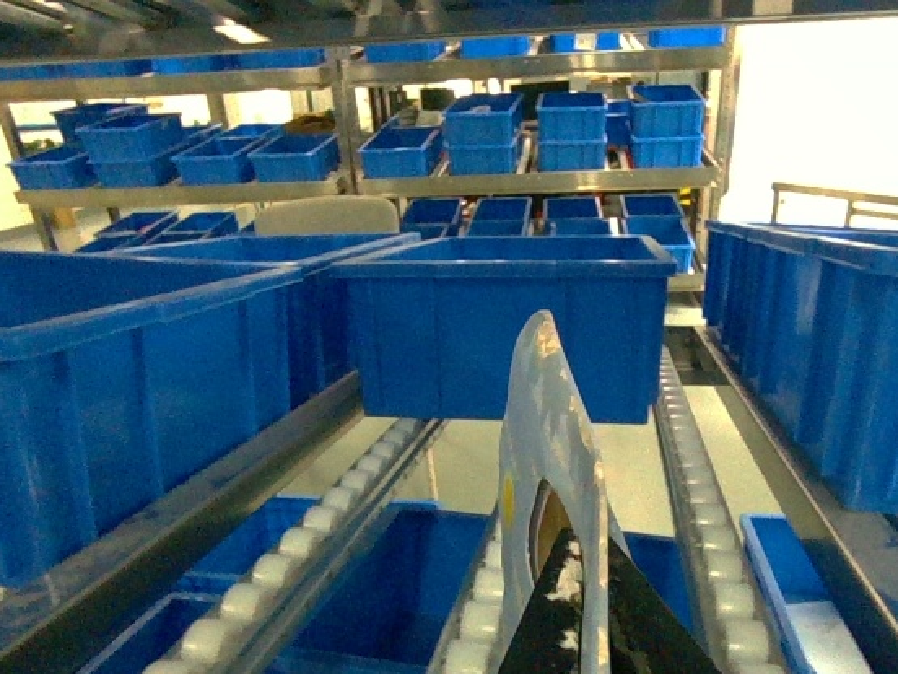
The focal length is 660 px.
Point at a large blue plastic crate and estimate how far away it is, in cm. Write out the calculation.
Position in the image: (438, 308)
Edges: (352, 329), (662, 329)
Apparent size = 662 − 352 = 310 px
Actual size ≈ 32.4 cm
Distance = focal length × actual size / apparent size = 660 × 32.4 / 310 = 69.0 cm
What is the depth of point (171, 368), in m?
0.500
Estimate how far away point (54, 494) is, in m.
0.408
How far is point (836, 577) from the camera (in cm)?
40.8
